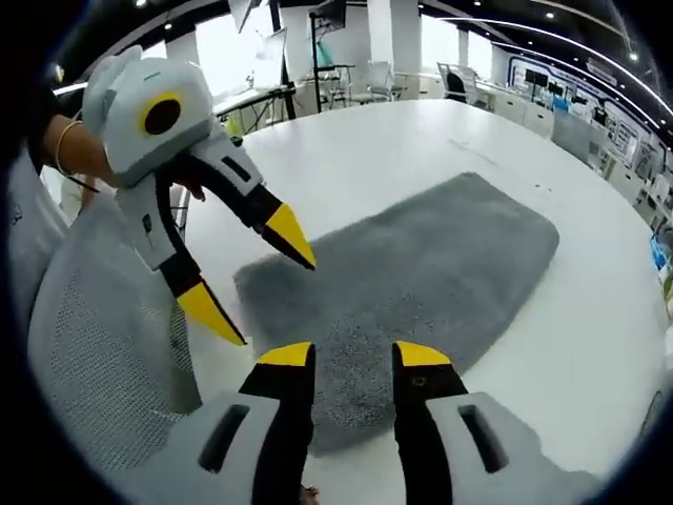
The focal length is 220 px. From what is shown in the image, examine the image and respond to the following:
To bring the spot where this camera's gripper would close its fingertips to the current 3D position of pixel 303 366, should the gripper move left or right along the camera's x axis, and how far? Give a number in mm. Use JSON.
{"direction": "left", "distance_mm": 30}

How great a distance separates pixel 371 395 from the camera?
137 mm

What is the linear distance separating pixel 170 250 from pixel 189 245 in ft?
0.667

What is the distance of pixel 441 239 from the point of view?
0.766 feet

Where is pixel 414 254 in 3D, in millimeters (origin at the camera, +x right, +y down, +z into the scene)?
(69, 8, 223)

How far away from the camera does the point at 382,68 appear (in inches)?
97.50

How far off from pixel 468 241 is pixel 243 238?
274mm

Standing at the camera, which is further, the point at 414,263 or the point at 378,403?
the point at 414,263

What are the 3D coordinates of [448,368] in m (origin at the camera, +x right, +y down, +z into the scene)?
(0.043, 0.052, 0.077)

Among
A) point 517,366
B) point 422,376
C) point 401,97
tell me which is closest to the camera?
point 422,376

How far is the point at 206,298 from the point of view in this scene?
111mm

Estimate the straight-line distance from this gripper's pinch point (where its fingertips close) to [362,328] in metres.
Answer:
0.049

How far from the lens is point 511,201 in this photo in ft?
0.903

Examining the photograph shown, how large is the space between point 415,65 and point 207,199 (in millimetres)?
4662

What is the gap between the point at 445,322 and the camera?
0.170 meters

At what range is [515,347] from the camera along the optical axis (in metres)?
0.140

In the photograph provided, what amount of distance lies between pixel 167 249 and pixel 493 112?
305.6 centimetres

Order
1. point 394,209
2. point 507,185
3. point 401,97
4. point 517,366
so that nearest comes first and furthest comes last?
point 517,366 → point 394,209 → point 507,185 → point 401,97

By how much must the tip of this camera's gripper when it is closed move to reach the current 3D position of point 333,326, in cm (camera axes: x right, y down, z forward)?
(-2.3, 1.3, 5.1)

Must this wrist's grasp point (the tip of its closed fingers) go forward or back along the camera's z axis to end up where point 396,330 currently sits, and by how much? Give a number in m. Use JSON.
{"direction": "forward", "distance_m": 0.043}

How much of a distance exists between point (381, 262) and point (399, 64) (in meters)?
4.439

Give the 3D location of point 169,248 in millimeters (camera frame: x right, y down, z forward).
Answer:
(-110, 2, 105)

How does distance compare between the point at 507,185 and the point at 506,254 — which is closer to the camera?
the point at 506,254

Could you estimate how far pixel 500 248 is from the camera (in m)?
0.216

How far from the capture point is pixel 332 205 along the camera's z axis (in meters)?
0.290

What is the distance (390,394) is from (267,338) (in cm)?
11.2

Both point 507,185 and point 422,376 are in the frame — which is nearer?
point 422,376
